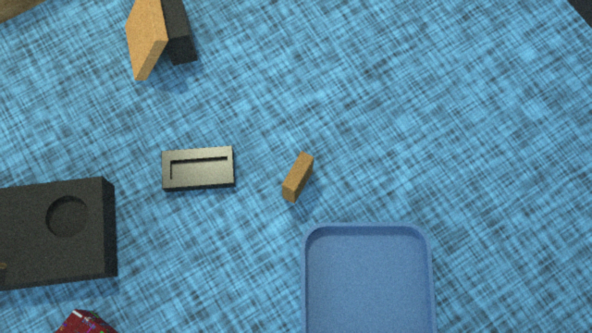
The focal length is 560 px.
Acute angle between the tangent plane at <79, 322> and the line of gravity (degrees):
59°
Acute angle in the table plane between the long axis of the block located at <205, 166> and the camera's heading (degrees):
84°
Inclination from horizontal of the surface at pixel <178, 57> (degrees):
90°
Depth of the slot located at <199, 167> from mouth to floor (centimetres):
0.9 cm
